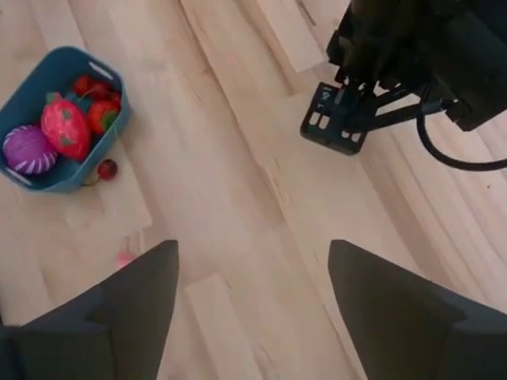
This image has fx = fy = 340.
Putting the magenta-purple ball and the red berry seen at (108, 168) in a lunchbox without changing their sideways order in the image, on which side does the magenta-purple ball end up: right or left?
left
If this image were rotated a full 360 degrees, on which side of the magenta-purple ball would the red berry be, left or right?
right
